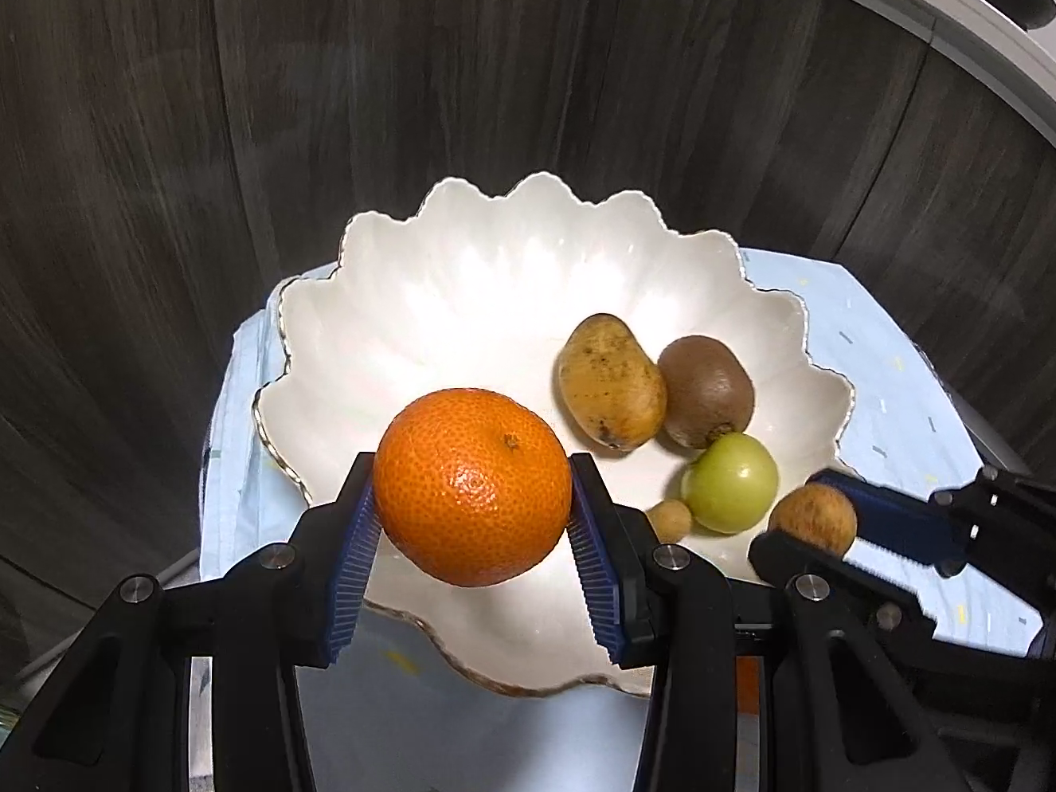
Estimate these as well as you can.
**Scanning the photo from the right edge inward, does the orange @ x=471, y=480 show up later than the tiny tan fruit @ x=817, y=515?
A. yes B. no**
A

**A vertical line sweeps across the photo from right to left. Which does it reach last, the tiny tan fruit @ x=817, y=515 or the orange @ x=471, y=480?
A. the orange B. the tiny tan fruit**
A

